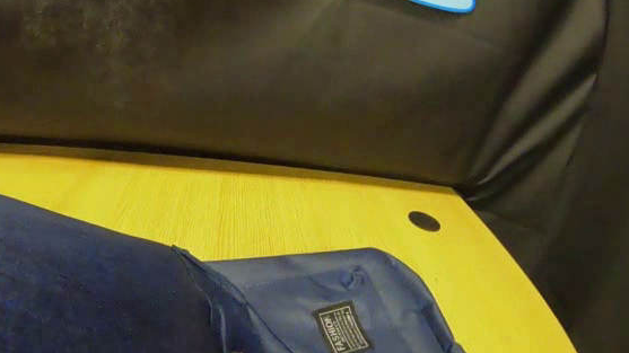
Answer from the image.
depth from camera for the point at (108, 174)
Report lengths in cm. -> Approx. 43.9 cm.
What's the straight distance from the point at (108, 174) over to the point at (136, 31), in cm? -> Approx. 22.4 cm.
Which lies at the greater depth: the point at (334, 279) or the point at (363, 344)? -> The point at (334, 279).
